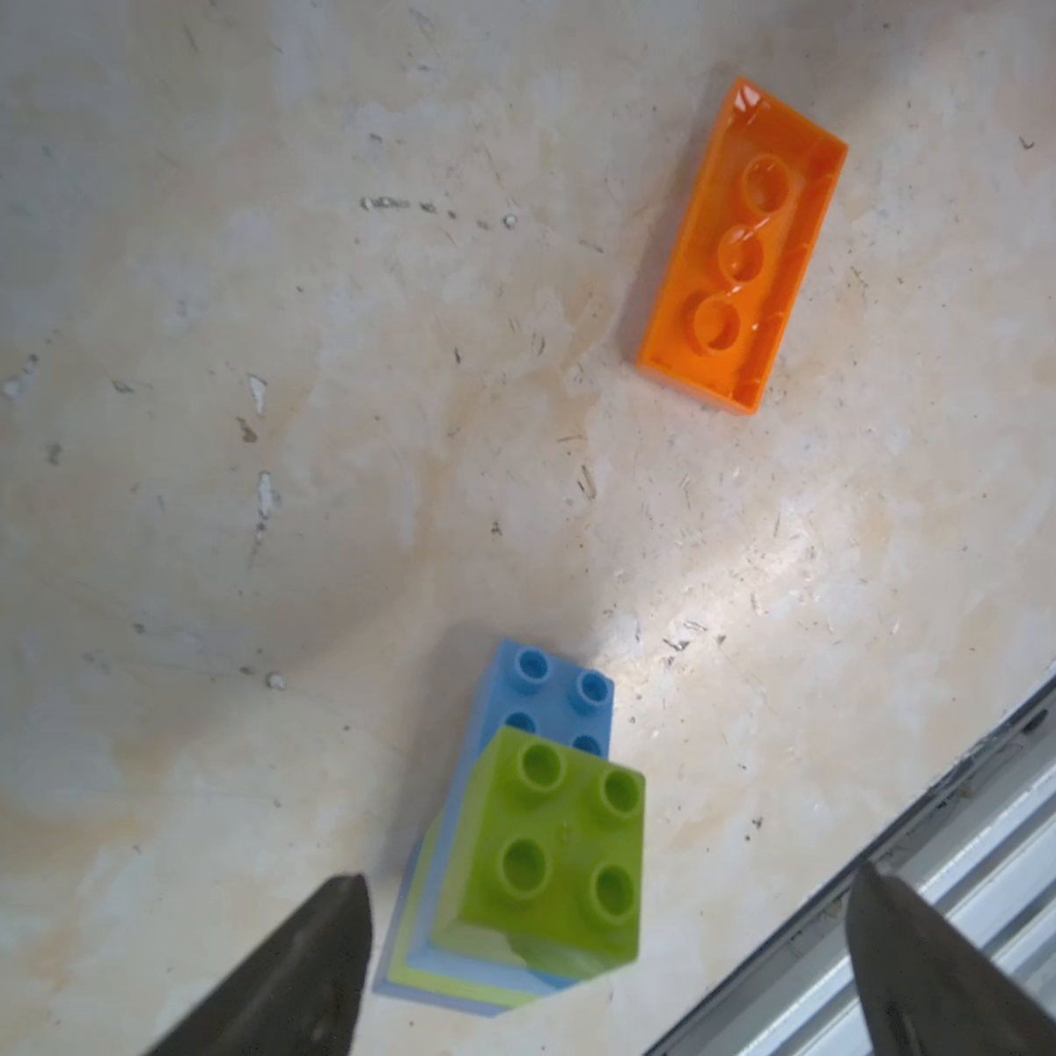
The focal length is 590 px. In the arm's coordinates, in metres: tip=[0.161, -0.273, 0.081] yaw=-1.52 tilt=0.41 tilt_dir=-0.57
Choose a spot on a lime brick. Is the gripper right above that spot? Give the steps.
Lime brick: pixel (555, 848)
Spot straight below the gripper: (591, 879)
Offset right in the image ≈ -0.006 m
Offset up in the image ≈ 0.004 m
Image right, in the arm's axes = (cos(yaw), sin(yaw)) = (cos(-1.52), sin(-1.52)) = (0.051, -0.999)
Image up, in the arm's axes = (-sin(yaw), cos(yaw)) = (0.999, 0.051)
Move = offset right × image right + offset up × image up = -0.006 × (0.051, -0.999) + 0.004 × (0.999, 0.051) = (0.004, 0.006) m
Target = tip + move = (0.161, -0.273) + (0.004, 0.006) = (0.165, -0.267) m
Length of the move = √(0.004² + 0.006²) = 0.007 m
Lined up (within 0.02 m)? 0.007 < 0.02, so yes
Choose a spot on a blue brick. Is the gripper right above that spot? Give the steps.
Blue brick: pixel (538, 694)
Spot straight below the gripper: (591, 879)
Offset right in the image ≈ -0.003 m
Offset up in the image ≈ 0.016 m
Image right, in the arm's axes = (cos(yaw), sin(yaw)) = (cos(-1.52), sin(-1.52)) = (0.051, -0.999)
Image up, in the arm's axes = (-sin(yaw), cos(yaw)) = (0.999, 0.051)
Move = offset right × image right + offset up × image up = -0.003 × (0.051, -0.999) + 0.016 × (0.999, 0.051) = (0.016, 0.004) m
Target = tip + move = (0.161, -0.273) + (0.016, 0.004) = (0.177, -0.269) m
Length of the move = √(0.016² + 0.004²) = 0.016 m
Lined up (within 0.02 m)? 0.016 < 0.02, so yes
